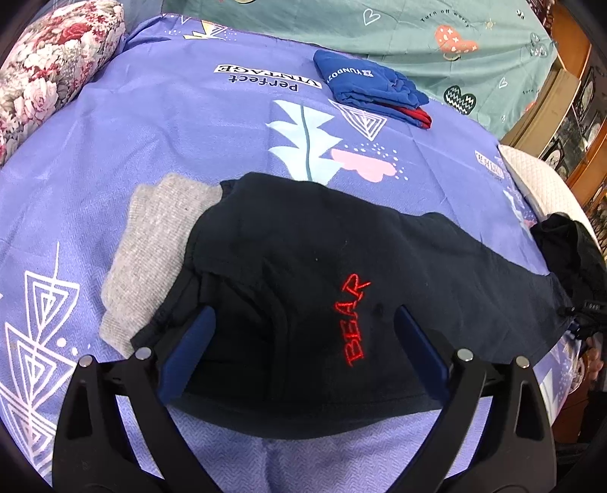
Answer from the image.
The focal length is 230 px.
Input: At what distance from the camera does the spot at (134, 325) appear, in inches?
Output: I'd estimate 3.3 inches.
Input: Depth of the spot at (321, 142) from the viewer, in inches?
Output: Its depth is about 9.9 inches.
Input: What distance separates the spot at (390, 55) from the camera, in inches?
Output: Roughly 16.5 inches from the viewpoint.
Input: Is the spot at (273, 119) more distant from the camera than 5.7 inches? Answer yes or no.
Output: yes
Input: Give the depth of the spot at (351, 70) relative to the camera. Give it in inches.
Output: Approximately 12.1 inches.
